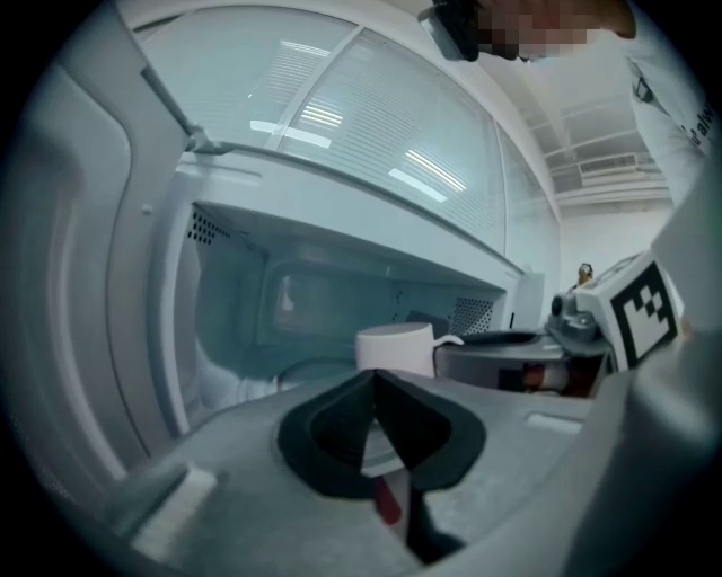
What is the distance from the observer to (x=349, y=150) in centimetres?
45.3

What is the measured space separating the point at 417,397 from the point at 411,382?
15 mm

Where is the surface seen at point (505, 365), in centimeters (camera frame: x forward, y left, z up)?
(8.7, -9.4, -5.2)

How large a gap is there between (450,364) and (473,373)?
20 mm

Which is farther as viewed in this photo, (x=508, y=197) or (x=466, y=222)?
(x=508, y=197)

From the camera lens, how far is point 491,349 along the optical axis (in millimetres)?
104

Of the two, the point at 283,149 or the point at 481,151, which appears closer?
the point at 283,149

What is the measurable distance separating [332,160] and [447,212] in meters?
0.50

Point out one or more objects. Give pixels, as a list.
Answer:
- cup (397,346)

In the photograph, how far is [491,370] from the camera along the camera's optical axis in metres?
0.09

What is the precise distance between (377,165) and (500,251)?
0.87 metres

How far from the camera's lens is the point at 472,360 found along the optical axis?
10.7 cm

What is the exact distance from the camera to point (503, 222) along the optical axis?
2.829ft

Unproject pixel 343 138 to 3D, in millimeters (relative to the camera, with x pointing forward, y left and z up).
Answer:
(440, 64, 481)

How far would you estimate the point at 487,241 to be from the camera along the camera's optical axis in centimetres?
78.1

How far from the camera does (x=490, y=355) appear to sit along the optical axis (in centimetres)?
9.7

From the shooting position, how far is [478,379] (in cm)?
9.9
